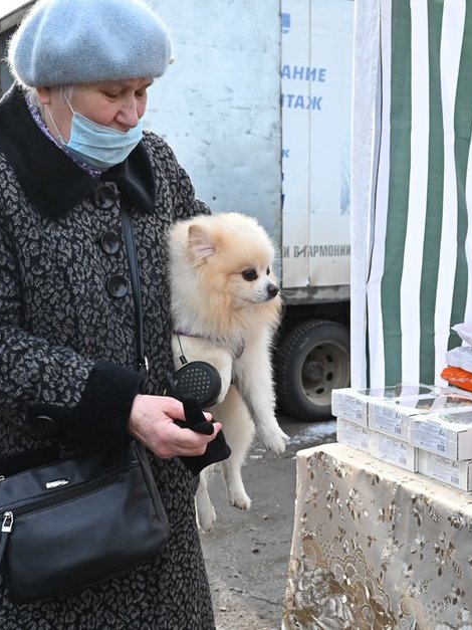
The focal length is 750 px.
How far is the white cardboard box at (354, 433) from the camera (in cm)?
243.2
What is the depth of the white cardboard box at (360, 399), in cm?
245.1
